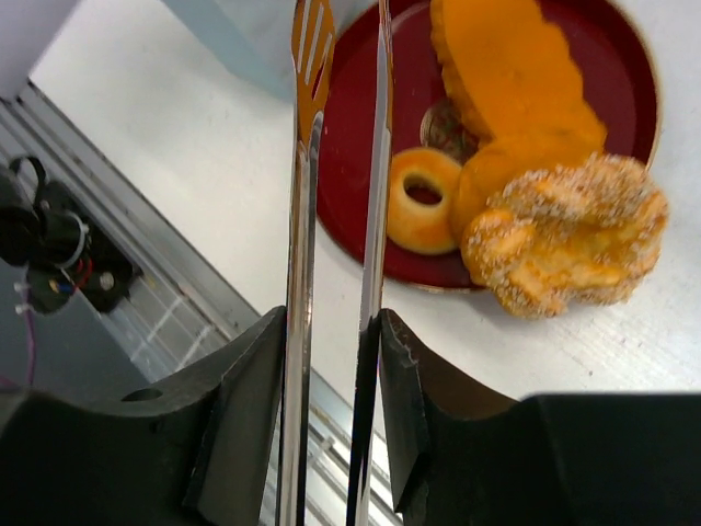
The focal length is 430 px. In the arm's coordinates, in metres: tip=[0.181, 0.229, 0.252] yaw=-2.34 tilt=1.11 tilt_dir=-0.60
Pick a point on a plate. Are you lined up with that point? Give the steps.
Plate: at (611, 57)
Going straight down, the gripper lands at: (432, 339)
Error right in the image ≈ 0.159 m
Error up in the image ≈ 0.232 m
Image right, in the arm's axes = (cos(yaw), sin(yaw)) = (cos(-2.34), sin(-2.34)) = (-0.696, -0.718)
Image up, in the arm's axes = (-sin(yaw), cos(yaw)) = (0.718, -0.696)
Move = error right · image right + error up · image up = 0.159 · (-0.696, -0.718) + 0.232 · (0.718, -0.696) = (0.056, -0.276) m
Goal = tip + move = (0.181, 0.229) + (0.056, -0.276) = (0.237, -0.047) m
Length of the move = √(0.056² + (-0.276)²) = 0.282 m
Lined up (within 0.02 m)? 0.282 ≥ 0.02, so no
